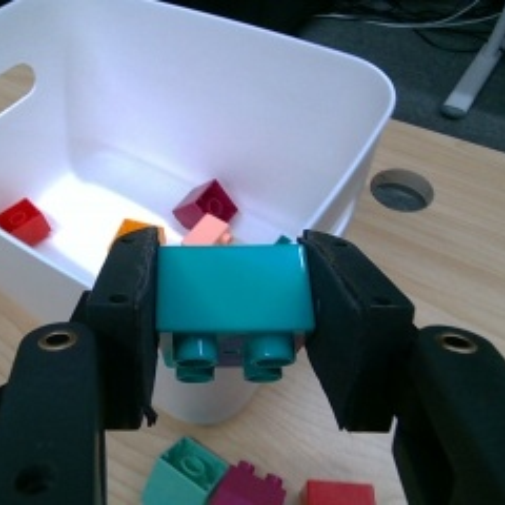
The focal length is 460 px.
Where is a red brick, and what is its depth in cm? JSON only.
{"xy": [22, 219], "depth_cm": 35.3}
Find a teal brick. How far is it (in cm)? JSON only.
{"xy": [232, 287], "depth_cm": 9.9}
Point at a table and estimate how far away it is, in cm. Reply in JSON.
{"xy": [485, 253], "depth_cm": 33.1}
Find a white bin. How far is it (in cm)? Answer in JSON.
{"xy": [295, 116], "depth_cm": 27.9}
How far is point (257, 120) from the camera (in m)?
0.301
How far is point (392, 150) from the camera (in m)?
0.403
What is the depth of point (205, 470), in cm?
24.5
